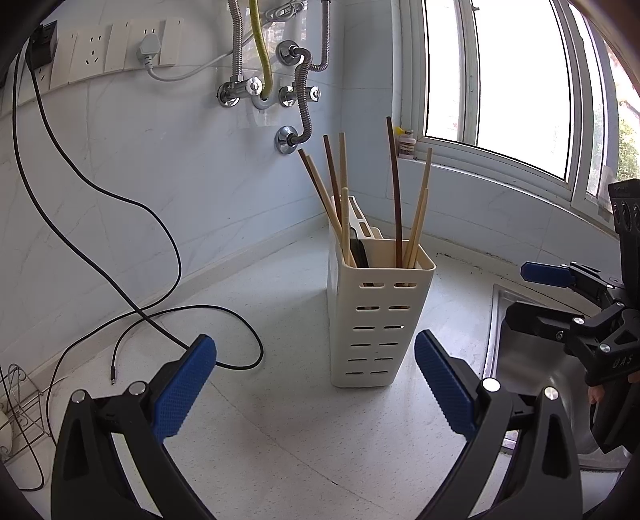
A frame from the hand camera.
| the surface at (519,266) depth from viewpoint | 44cm |
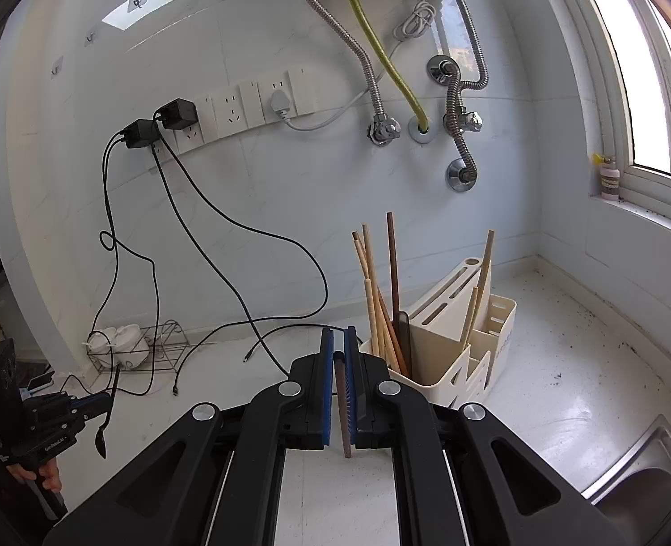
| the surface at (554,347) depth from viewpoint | 33cm |
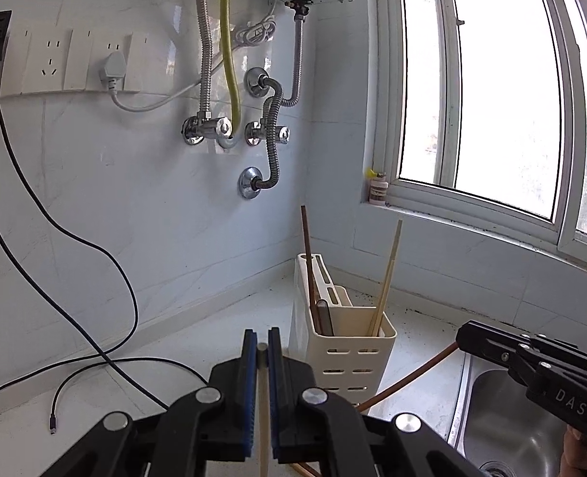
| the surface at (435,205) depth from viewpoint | 63cm |
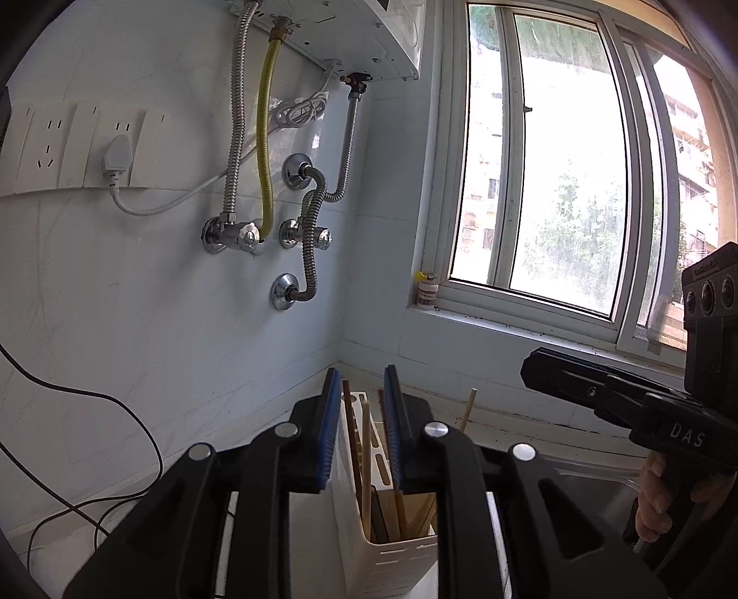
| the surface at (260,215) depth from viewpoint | 36cm |
